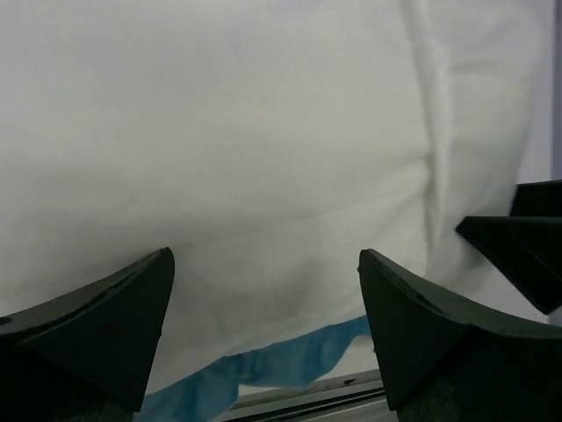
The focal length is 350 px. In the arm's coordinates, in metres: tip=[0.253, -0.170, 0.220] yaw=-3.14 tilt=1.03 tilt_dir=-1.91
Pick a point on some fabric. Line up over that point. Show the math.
Fabric: pixel (268, 140)
Going straight down, the gripper lands at: (240, 250)
Error right in the image ~ 0.009 m
Error up in the image ~ 0.055 m
Image right, in the arm's axes = (cos(yaw), sin(yaw)) = (cos(-3.14), sin(-3.14)) = (-1.000, -0.002)
Image up, in the arm's axes = (-sin(yaw), cos(yaw)) = (0.002, -1.000)
Move = error right * image right + error up * image up = 0.009 * (-1.000, -0.002) + 0.055 * (0.002, -1.000) = (-0.009, -0.055) m
Goal = tip + move = (0.253, -0.170) + (-0.009, -0.055) = (0.244, -0.225) m
Length of the move = sqrt((-0.009)**2 + (-0.055)**2) = 0.056 m
Lined up already (within 0.02 m)? 0.056 >= 0.02, so no
